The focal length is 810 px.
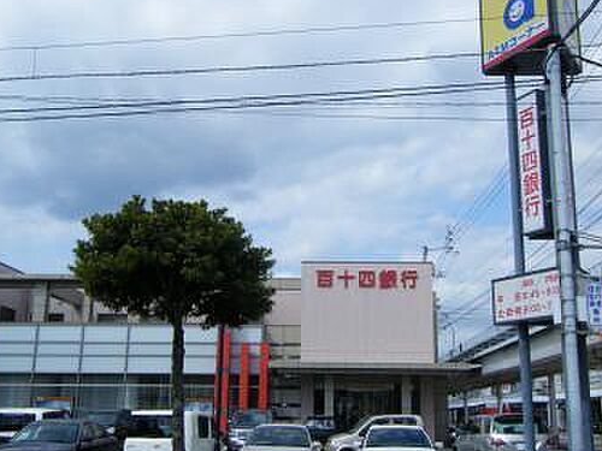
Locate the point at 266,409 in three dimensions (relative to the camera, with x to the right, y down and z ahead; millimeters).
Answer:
(-1602, 8605, 37910)

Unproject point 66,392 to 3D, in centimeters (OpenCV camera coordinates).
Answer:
(-1176, 841, 4097)

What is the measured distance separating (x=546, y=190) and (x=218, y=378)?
10826 millimetres

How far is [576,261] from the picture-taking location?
49.9 ft

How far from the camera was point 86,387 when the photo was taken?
40.8m

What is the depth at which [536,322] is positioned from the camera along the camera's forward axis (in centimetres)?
2362

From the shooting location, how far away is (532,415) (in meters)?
23.8

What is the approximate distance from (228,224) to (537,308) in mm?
11053

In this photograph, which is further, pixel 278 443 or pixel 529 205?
pixel 529 205

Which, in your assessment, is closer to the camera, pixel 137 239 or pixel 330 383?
pixel 137 239

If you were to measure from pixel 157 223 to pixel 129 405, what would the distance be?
26.8 metres

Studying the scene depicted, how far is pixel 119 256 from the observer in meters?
15.3

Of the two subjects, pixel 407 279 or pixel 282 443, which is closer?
pixel 282 443

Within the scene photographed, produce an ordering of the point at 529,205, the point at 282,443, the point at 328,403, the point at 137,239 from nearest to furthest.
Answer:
the point at 137,239, the point at 282,443, the point at 529,205, the point at 328,403

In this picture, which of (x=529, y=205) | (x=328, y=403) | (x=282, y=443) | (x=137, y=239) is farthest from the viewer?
(x=328, y=403)

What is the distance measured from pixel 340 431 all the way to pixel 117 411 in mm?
12803

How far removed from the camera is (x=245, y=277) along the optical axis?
53.6 feet

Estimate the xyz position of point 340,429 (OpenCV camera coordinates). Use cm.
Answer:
(179, 936, 3703)

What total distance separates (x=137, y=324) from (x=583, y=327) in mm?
30046

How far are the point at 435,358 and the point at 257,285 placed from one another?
76.0 feet

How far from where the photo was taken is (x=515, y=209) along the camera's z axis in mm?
24271

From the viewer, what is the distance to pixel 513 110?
81.7 feet

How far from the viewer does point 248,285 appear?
53.7 feet
